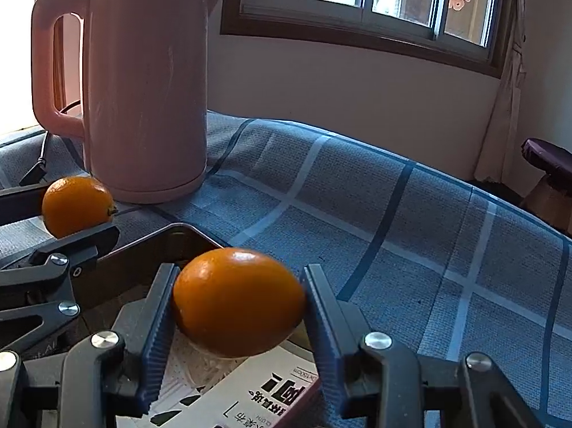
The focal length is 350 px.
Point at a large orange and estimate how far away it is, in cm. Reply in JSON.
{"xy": [238, 303], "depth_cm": 9.1}
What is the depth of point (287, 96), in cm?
123.2
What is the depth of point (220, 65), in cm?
108.2
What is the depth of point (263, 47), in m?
1.105
